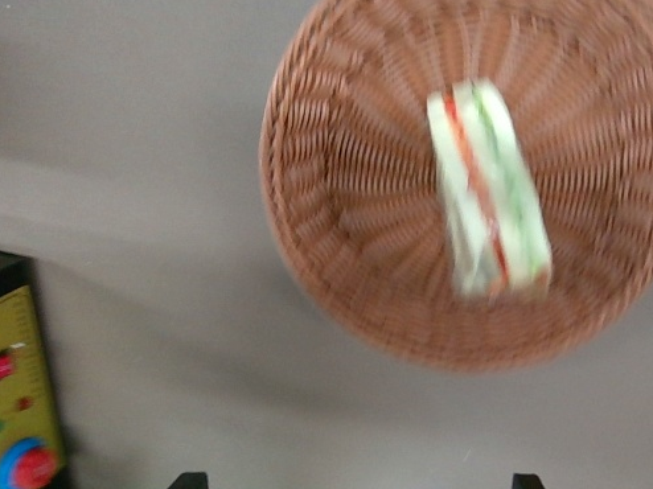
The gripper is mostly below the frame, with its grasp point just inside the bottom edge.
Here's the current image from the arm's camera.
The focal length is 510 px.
How far away along the pointing direction is the round reddish-brown wicker basket at 591,70 from the gripper fingertips? Tell me briefly.
Answer:
The round reddish-brown wicker basket at 591,70: 21.8 centimeters.
From the wrist camera view, is the round reddish-brown wicker basket at 591,70 on the gripper's left side? Answer yes or no.
Answer:
No
